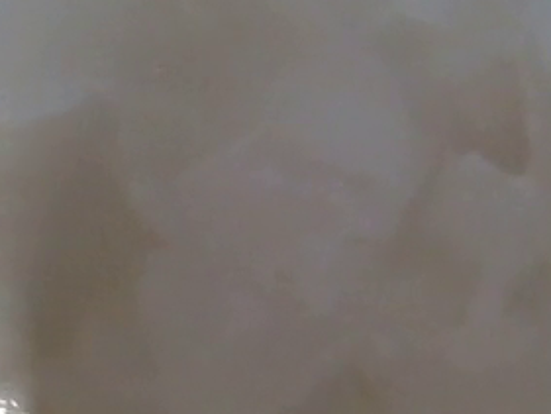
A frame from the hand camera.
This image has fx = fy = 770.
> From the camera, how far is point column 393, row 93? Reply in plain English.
The range from the camera to point column 393, row 93 is 9.5 cm.
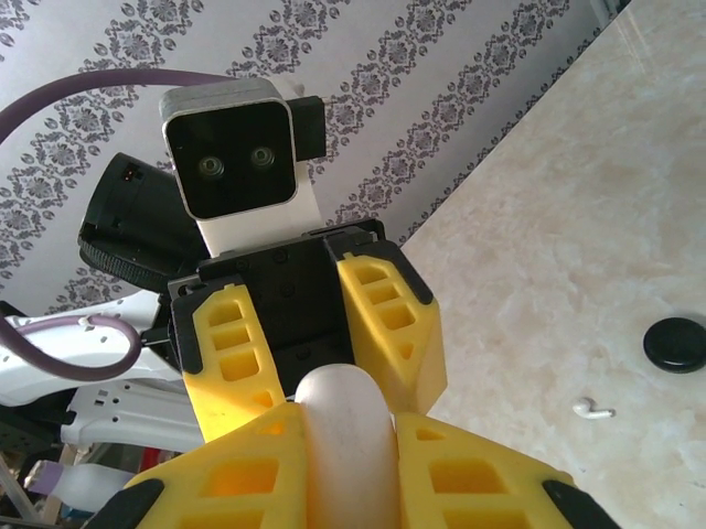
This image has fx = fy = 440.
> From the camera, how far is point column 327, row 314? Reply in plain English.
The range from the camera to point column 327, row 314 is 18.9 cm.
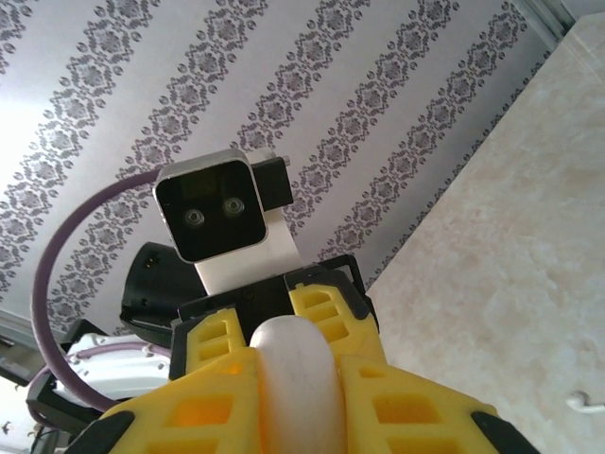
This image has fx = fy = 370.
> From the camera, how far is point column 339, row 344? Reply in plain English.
The range from the camera to point column 339, row 344 is 11.7 cm.
